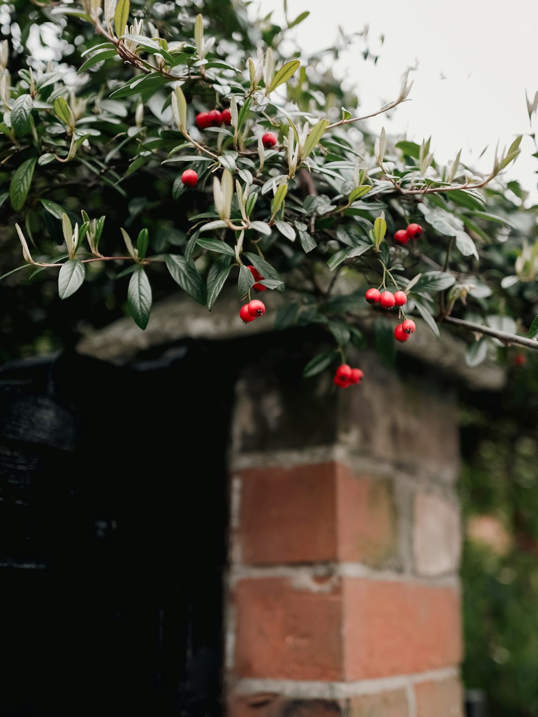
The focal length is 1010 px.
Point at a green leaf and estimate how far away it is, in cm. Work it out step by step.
Pixel: (139, 297)
Opposite edges: (137, 266), (142, 329)
Size in pixels = √((142 − 137)² + (329 − 266)²) = 63 px
Real size ≈ 3.5 cm
Depth = focal length × real size / size in pixels = 1010 × 3.5 / 63 = 56.1 cm
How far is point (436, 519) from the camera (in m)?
0.79
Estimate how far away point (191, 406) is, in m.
0.71
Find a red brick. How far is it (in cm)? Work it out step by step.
Pixel: (399, 628)
Opposite edges: (344, 626), (460, 628)
Size in pixels = √((460 − 344)² + (628 − 626)²) = 116 px
Real size ≈ 8.2 cm
Depth = focal length × real size / size in pixels = 1010 × 8.2 / 116 = 71.4 cm
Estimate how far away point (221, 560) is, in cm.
70.6
